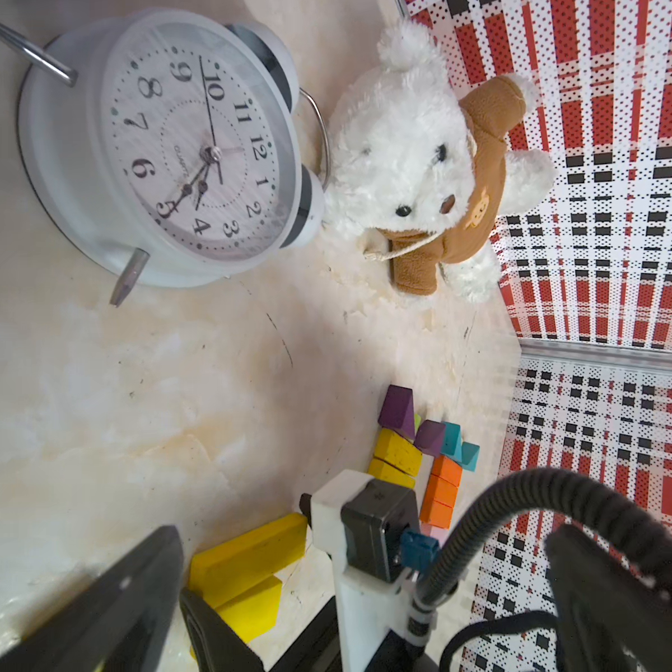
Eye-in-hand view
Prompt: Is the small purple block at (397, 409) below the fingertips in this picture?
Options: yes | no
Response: no

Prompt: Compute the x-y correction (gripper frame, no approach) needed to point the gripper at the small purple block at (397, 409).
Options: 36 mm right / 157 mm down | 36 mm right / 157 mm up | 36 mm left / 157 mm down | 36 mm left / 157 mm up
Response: 36 mm right / 157 mm down

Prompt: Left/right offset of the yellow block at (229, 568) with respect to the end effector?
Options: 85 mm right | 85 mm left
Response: 85 mm left

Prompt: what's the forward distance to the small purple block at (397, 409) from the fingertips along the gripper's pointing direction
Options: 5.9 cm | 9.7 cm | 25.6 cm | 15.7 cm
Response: 25.6 cm

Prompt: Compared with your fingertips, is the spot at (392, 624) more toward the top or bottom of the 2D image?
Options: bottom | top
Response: bottom

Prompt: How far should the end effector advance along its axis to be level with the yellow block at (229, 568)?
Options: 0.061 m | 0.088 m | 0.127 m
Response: 0.088 m

